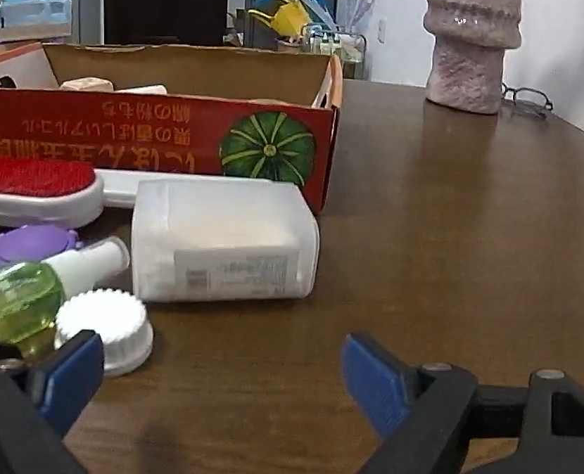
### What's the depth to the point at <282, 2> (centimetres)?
The z-distance from the camera to the point at <282, 2> is 271.9 cm.

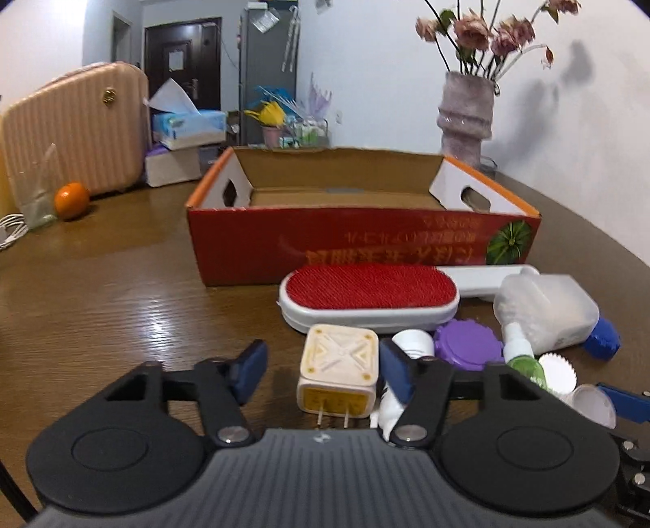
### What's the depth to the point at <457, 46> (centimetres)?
The z-distance from the camera to the point at <457, 46> is 45.4 cm.

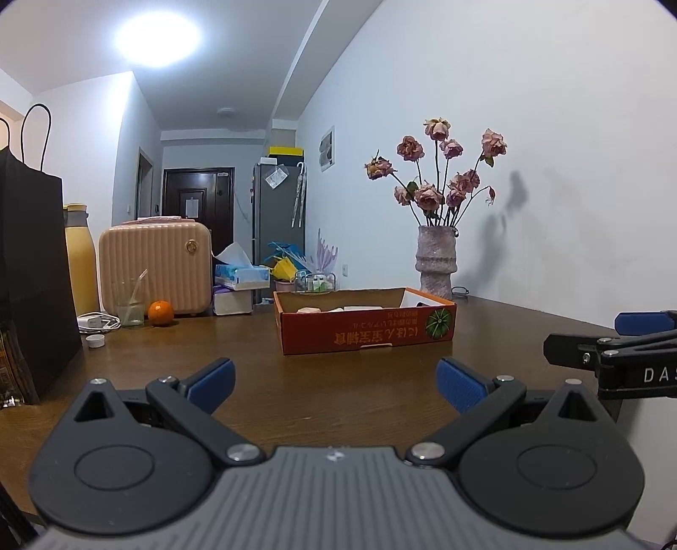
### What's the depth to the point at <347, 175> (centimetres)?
The z-distance from the camera to the point at <347, 175> is 224.6 cm.

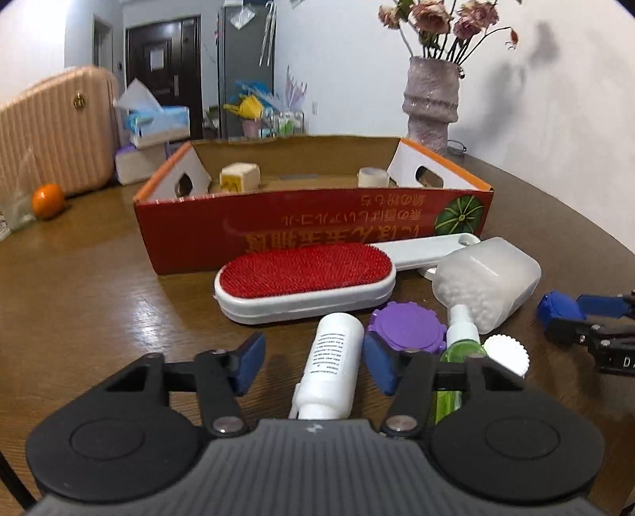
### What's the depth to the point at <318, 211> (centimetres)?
The z-distance from the camera to the point at <318, 211> is 23.2 cm.

